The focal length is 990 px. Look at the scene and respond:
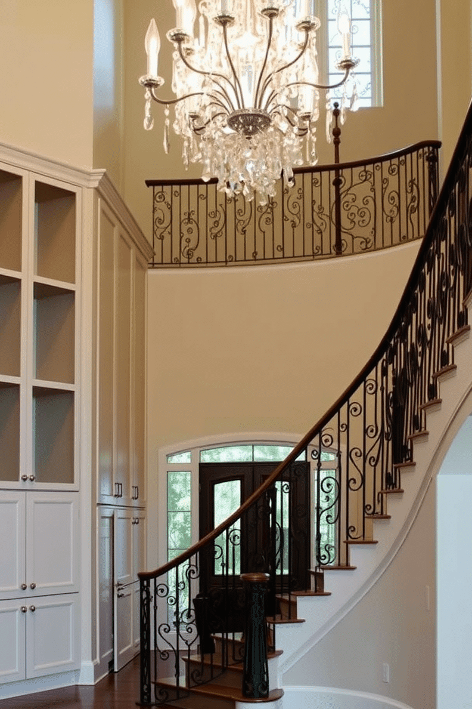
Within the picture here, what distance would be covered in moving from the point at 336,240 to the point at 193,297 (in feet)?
5.53

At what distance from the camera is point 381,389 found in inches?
266

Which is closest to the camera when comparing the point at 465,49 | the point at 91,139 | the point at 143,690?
the point at 143,690

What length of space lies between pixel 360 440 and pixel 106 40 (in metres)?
4.81

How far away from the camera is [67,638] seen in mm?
8122

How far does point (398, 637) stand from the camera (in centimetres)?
652

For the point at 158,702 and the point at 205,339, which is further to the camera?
the point at 205,339

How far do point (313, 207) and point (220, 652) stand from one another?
555 cm

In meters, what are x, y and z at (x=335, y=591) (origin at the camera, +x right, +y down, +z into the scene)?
(0.71, 1.68, 7.03)

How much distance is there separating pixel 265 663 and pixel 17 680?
2.11m

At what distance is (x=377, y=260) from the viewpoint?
1044 centimetres

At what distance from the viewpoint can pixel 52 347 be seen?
8.56 meters

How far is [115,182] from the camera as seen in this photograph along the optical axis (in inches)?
431

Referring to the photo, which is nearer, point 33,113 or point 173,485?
point 33,113

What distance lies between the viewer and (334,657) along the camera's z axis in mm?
7033

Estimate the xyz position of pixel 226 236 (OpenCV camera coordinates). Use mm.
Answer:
(-110, -1325, 11144)

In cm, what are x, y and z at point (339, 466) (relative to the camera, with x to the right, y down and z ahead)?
(72, 77, 683)

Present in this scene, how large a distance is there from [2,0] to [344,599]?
5739 millimetres

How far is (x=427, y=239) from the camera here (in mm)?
5729

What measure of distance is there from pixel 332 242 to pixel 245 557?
4.32 meters

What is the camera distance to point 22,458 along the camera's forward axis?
786 cm

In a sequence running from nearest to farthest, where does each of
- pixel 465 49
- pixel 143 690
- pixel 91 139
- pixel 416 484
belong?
pixel 416 484
pixel 143 690
pixel 91 139
pixel 465 49

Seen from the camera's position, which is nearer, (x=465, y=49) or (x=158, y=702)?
(x=158, y=702)
